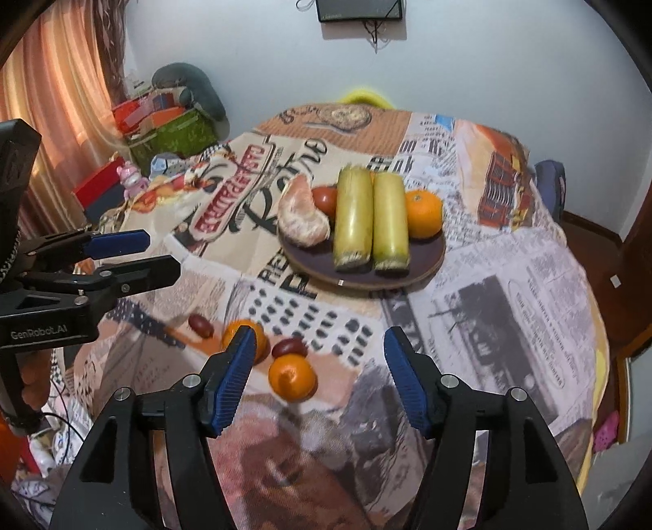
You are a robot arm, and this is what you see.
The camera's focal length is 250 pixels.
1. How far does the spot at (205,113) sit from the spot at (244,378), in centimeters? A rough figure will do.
around 168cm
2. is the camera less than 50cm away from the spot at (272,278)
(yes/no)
yes
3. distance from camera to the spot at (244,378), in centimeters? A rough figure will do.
around 9cm
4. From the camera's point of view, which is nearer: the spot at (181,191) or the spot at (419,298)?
the spot at (419,298)
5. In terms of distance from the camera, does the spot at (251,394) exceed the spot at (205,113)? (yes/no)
no
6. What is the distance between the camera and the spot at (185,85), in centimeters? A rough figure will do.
around 105cm
